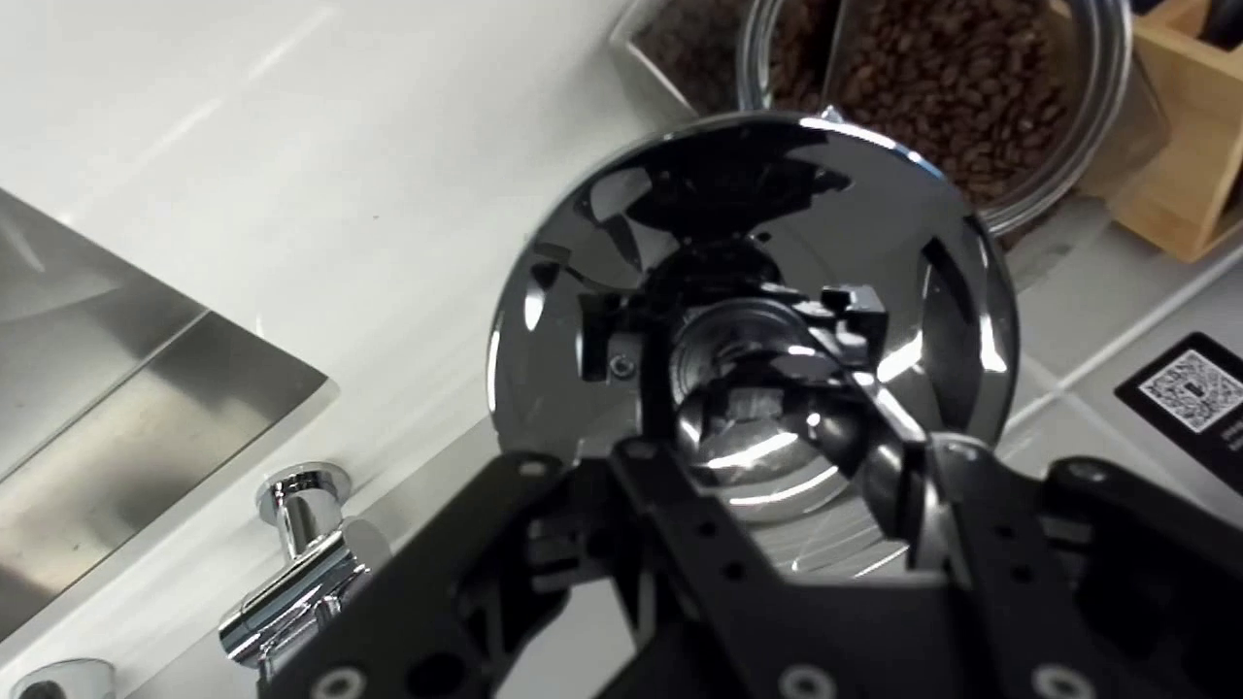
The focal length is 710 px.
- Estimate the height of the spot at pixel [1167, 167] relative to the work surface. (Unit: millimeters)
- 179 millimetres.
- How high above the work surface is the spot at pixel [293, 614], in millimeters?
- 82 millimetres.
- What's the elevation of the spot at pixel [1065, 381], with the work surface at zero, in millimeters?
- 204 millimetres.
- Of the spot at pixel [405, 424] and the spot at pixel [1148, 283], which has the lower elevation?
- The spot at pixel [405, 424].
